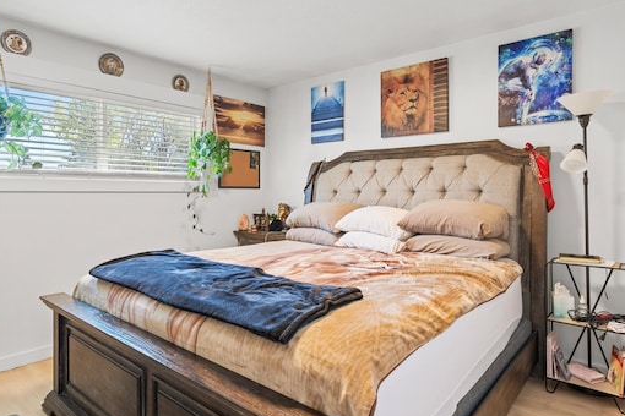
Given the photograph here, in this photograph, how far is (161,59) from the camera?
3.42 metres

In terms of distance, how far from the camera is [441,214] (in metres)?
2.61

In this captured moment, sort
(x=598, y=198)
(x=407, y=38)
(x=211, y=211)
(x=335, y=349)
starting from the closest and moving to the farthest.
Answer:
1. (x=335, y=349)
2. (x=598, y=198)
3. (x=407, y=38)
4. (x=211, y=211)

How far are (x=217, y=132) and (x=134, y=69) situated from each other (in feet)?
3.06

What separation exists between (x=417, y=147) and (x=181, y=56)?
2.15 meters

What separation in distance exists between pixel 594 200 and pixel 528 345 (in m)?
1.02

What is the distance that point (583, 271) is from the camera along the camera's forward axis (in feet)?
8.56

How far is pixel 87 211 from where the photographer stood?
3005 millimetres

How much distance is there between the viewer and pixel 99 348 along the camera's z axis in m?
1.70

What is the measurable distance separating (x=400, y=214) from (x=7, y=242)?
107 inches

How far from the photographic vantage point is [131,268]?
187cm

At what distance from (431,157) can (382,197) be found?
0.50m

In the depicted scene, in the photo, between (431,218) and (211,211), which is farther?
(211,211)

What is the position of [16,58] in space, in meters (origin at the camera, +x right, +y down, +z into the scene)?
(-2.03, -1.03, 2.62)

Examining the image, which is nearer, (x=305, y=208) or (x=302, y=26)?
(x=302, y=26)

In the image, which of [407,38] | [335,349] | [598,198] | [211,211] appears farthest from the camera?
[211,211]

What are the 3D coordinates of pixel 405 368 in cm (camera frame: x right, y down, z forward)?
(26, 46, 115)

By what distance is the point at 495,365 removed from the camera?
6.29 feet

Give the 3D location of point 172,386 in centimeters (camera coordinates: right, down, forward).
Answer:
(-48, 61, 135)

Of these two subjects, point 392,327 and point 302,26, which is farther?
point 302,26

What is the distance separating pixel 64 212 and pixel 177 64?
1.62 meters

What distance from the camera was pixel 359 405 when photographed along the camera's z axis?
97cm

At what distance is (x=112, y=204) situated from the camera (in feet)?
10.3
